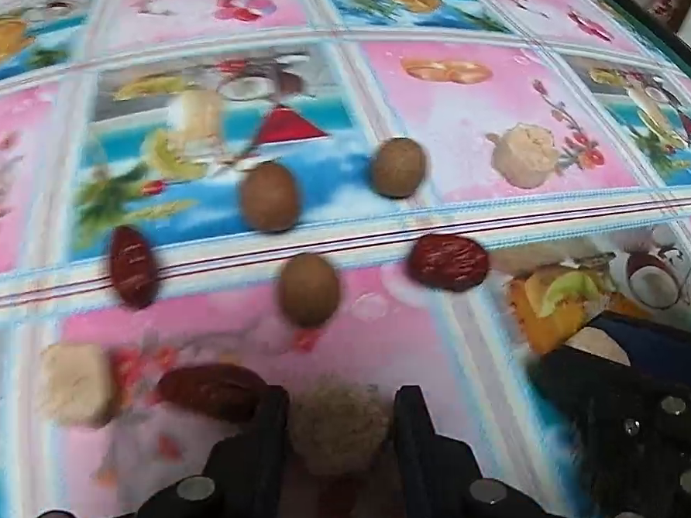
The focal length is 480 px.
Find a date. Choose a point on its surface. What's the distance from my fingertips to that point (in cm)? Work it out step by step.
Where the fingertips would meet: pixel (337, 406), depth: about 13.1 cm
Date: pixel (448, 262), depth: about 15.2 cm
Forward = object depth - fingertip depth = 15.2 - 13.1 = 2.1 cm
Right of the fingertips: about 3.6 cm
Down from the fingertips: about -4.1 cm
Total distance = sqrt(forward^2 + right^2 + down^2) = sqrt(2.1^2 + 3.6^2 + (-4.1)^2) = 5.8 cm
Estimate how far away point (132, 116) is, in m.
0.20
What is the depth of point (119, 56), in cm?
22.6
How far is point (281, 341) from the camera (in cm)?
14.5
